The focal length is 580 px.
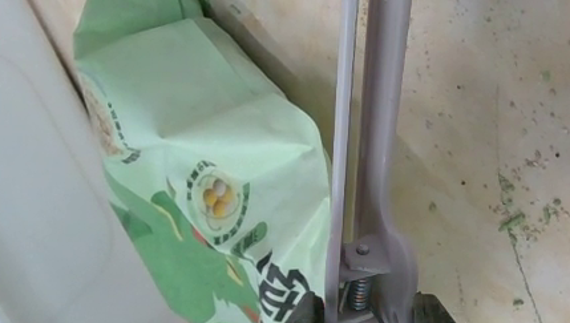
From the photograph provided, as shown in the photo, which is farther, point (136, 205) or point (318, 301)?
point (136, 205)

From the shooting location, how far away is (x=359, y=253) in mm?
144

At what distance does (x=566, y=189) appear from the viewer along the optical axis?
164 millimetres

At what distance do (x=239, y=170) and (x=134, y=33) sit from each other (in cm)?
9.3

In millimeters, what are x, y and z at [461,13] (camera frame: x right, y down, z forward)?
(53, -45, 172)

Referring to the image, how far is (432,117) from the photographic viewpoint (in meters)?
0.200

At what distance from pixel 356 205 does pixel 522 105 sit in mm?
62

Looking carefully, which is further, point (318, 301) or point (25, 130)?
point (25, 130)

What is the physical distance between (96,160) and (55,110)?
5.0 centimetres

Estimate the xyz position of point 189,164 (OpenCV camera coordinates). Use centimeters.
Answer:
(-3.7, 0.2, 24.6)

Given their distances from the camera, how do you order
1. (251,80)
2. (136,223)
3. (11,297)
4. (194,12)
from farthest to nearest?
(11,297), (136,223), (194,12), (251,80)

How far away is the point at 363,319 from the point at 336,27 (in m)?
0.120

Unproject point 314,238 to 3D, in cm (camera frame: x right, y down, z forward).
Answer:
(1.1, 2.9, 21.3)

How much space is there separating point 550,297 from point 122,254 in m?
0.427

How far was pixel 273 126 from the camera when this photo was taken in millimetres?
227

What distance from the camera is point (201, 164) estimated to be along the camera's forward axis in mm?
242

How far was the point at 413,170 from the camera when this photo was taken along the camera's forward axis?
221 millimetres

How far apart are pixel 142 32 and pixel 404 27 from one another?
0.569 feet

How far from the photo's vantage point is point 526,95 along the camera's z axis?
0.163 metres

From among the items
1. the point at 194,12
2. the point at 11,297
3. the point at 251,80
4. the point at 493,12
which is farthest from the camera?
the point at 11,297

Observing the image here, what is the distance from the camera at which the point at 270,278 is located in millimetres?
227

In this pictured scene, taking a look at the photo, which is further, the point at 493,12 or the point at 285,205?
the point at 285,205

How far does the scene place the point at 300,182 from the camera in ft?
0.734
